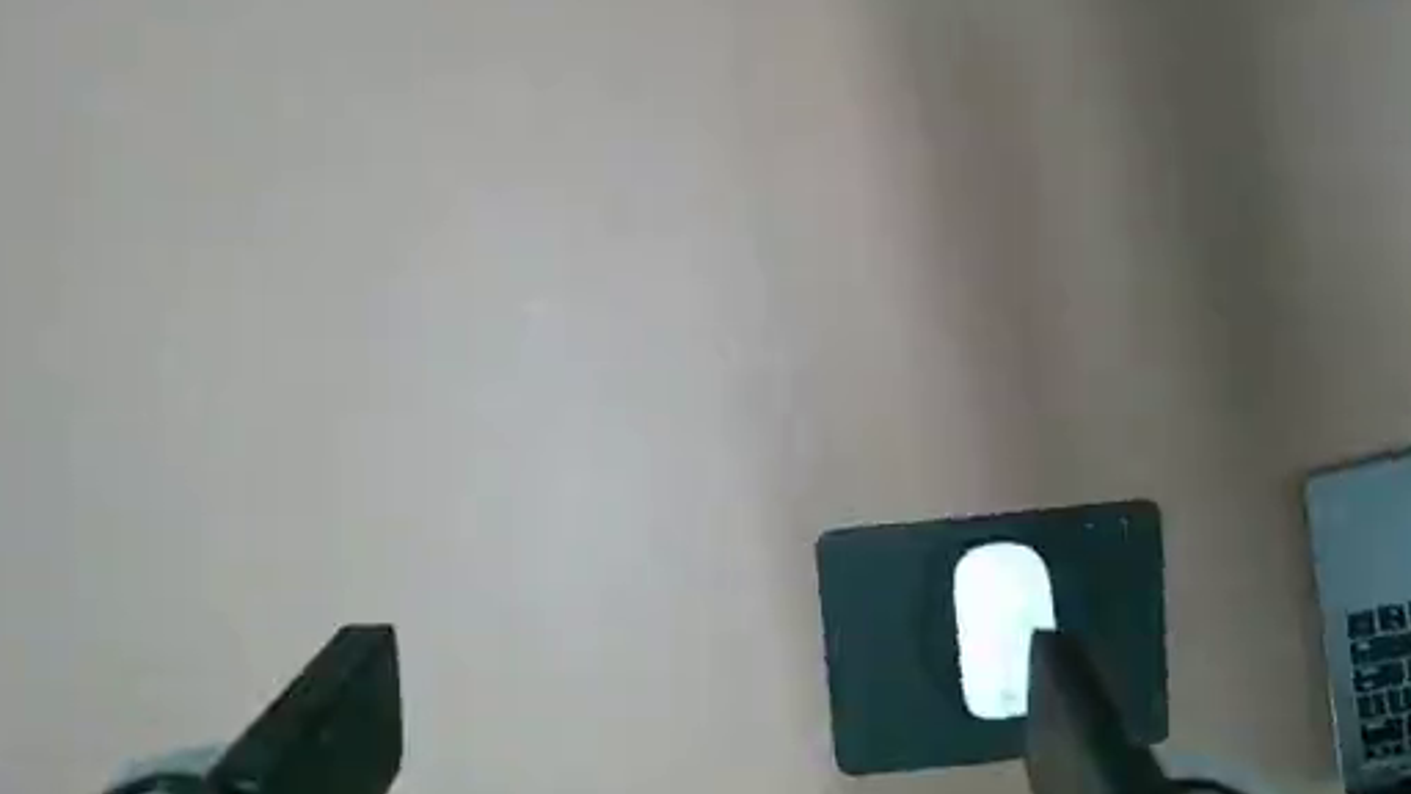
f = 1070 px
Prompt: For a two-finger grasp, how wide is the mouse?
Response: approx. 58 mm

